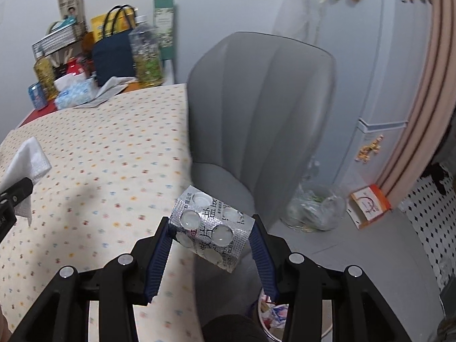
How wide should I open the fingers to get around the blister pack? Give it in millimeters. 45
Please tell me the depth of the bin as seen from the camera. Give it in millimeters. 571
Along the viewing direction, how far away is the blister pack? Give it in millimeters. 107
